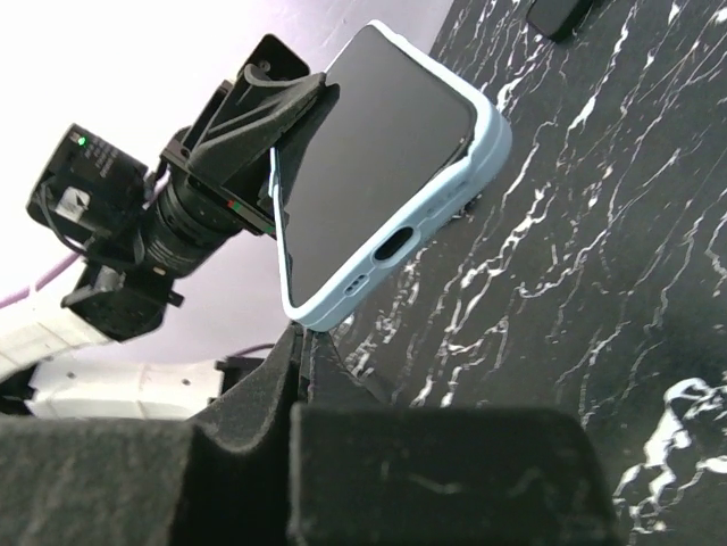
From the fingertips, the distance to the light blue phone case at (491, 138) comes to 7.7 cm.
